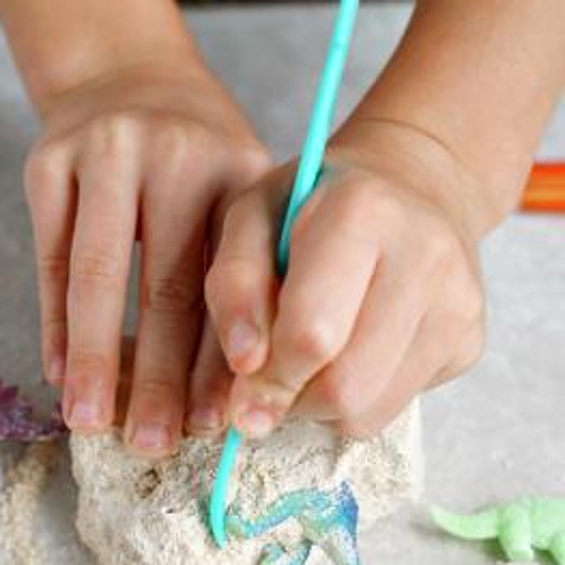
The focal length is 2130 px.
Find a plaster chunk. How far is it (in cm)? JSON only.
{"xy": [175, 488], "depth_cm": 57.8}
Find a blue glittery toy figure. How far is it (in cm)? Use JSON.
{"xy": [316, 531], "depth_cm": 57.4}
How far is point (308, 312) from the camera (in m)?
0.509
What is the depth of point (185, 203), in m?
0.586
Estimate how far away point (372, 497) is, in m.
0.597
